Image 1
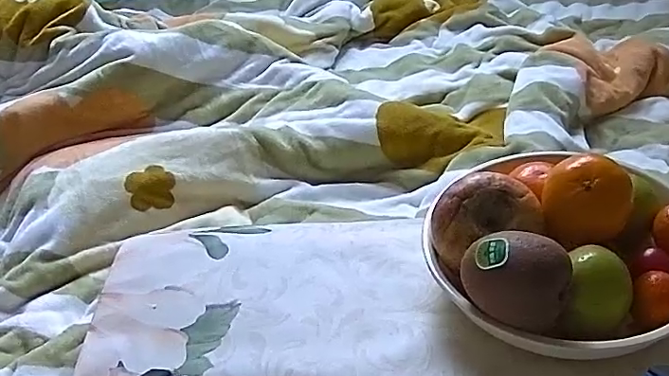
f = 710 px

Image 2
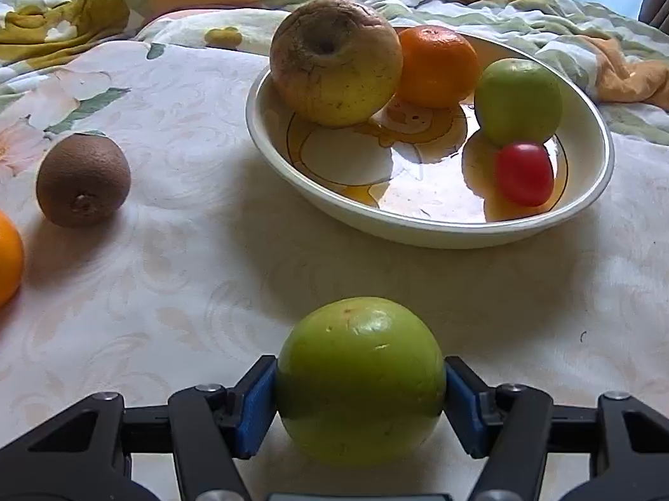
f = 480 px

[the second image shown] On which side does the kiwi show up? left
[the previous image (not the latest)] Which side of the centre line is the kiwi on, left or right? right
